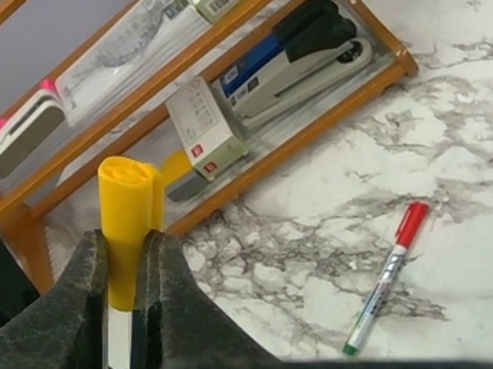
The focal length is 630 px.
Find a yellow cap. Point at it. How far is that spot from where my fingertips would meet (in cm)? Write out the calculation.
Where the fingertips would meet: at (132, 244), depth ≈ 14.9 cm
Yellow cap: at (129, 185), depth ≈ 13.2 cm
Ahead = object depth − fingertip depth = 13.2 − 14.9 = -1.7 cm
Right of the fingertips ≈ 0.0 cm
Down from the fingertips ≈ -1.5 cm
Straight-line distance = √(ahead² + right² + down²) = √((-1.7)² + 0.0² + (-1.5)²) = 2.3 cm
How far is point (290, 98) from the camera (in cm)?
65.0
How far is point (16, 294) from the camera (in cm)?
21.4
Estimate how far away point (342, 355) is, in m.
0.514
